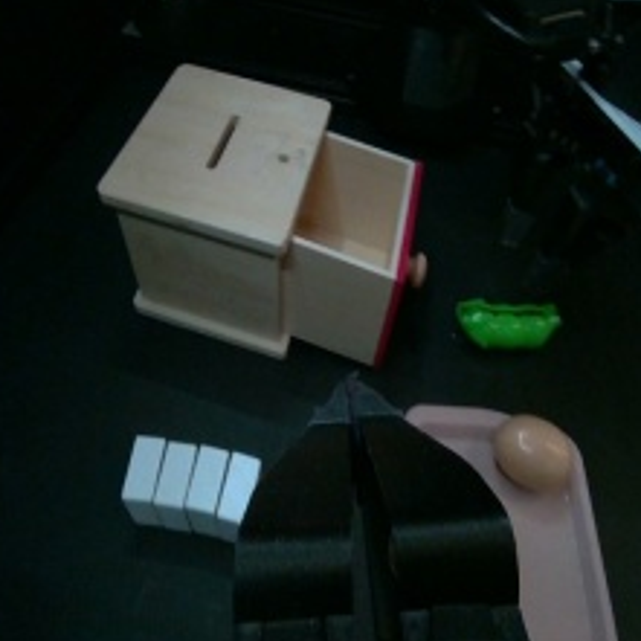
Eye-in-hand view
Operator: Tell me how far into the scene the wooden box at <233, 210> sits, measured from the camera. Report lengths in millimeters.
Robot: About 331mm.
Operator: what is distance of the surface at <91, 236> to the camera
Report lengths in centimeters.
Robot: About 45.4cm.
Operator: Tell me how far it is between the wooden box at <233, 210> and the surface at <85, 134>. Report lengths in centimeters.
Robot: About 30.7cm.
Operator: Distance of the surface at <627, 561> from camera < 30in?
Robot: Yes.
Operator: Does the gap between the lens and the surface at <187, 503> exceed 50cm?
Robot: No.
